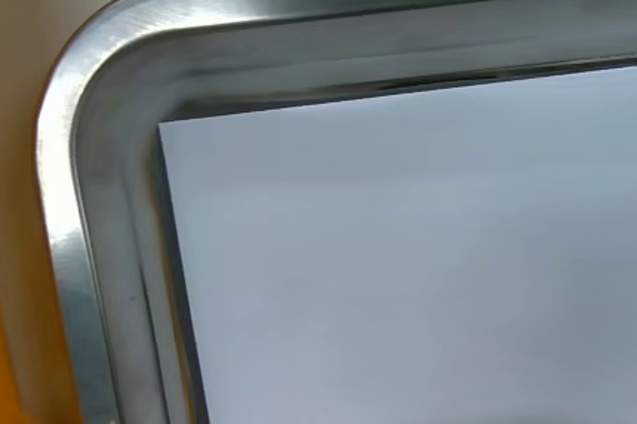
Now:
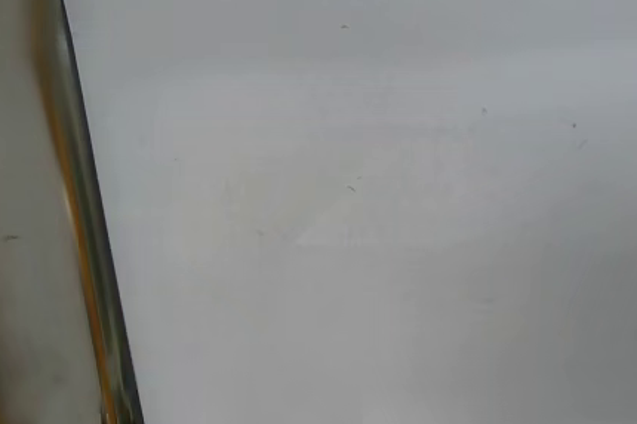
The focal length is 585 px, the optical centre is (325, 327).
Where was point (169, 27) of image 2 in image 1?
[233, 157]
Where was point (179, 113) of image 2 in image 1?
[239, 214]
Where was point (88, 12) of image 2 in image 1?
[177, 146]
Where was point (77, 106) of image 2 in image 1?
[168, 209]
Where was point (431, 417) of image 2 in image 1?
[413, 420]
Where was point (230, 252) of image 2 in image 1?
[273, 308]
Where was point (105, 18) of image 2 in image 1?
[189, 150]
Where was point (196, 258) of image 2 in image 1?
[249, 312]
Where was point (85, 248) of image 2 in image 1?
[173, 306]
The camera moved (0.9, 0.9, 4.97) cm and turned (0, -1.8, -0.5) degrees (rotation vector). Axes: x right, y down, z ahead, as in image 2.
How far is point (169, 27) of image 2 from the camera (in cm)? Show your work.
Match in image 1: (233, 157)
Lens distortion: small
With the camera's turn undone = (233, 157) rotated by (0, 1.8, 0.5) degrees = (253, 157)
Parallax in y = 157 - 27 = 130 px
Pixels from centre = 157 - 327 = -170 px
Depth = (focal length · move down - pixels from centre · move ahead) / parallax = (585 · 0.9 - (-170) · 4.97) / 130 = (526.5 - (-844.9)) / 130 = 1371.4 / 130 = 10.5 cm
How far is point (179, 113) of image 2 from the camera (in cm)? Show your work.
Match in image 1: (239, 214)
Lens distortion: small
With the camera's turn undone = (239, 214) rotated by (0, 1.8, 0.5) degrees = (259, 214)
Parallax in y = 214 - 113 = 101 px
Pixels from centre = 214 - 327 = -113 px
Depth = (focal length · move down - pixels from centre · move ahead) / parallax = (585 · 0.9 - (-113) · 4.97) / 101 = (526.5 - (-561.61)) / 101 = 1088.11 / 101 = 10.8 cm
